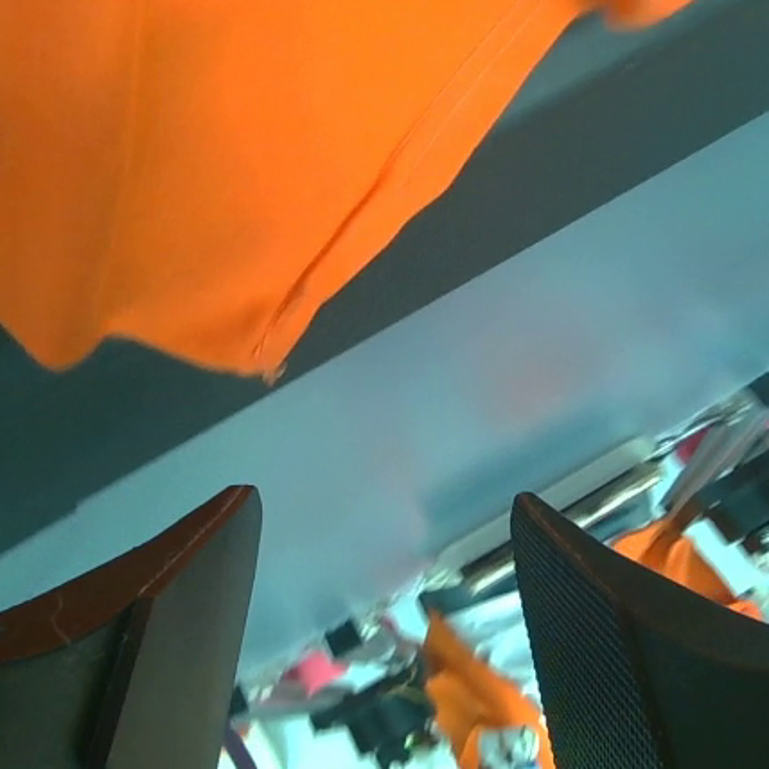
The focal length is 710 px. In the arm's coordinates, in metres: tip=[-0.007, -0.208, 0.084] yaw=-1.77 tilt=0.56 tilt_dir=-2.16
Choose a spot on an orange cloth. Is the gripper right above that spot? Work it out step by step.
Orange cloth: at (160, 162)
Going straight down, the gripper lands at: (245, 278)
Error right in the picture ≈ -0.010 m
Error up in the picture ≈ 0.042 m
Picture right, in the arm's axes = (cos(yaw), sin(yaw)) = (cos(-1.77), sin(-1.77)) = (-0.198, -0.980)
Picture up, in the arm's axes = (-sin(yaw), cos(yaw)) = (0.980, -0.198)
Move = error right · picture right + error up · picture up = -0.010 · (-0.198, -0.980) + 0.042 · (0.980, -0.198) = (0.043, 0.001) m
New position = tip + move = (-0.007, -0.208) + (0.043, 0.001) = (0.036, -0.207) m
Distance to move = √(0.043² + 0.001²) = 0.043 m
Lined up (within 0.02 m)? 0.043 ≥ 0.02, so no
